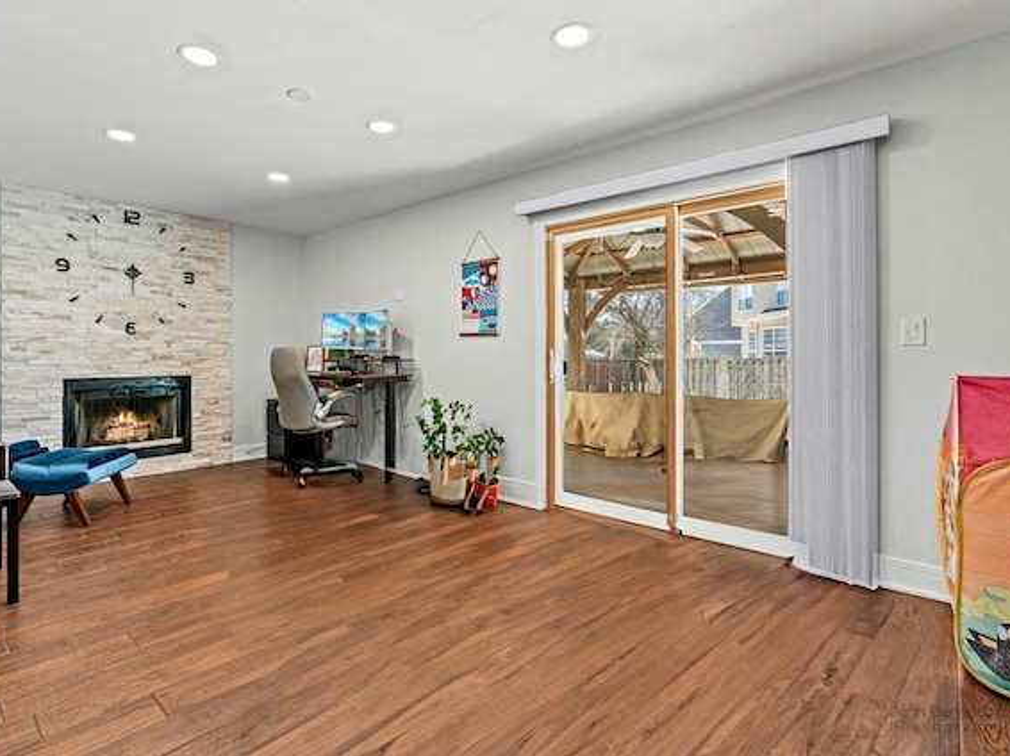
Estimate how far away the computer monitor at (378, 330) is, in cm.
495.3
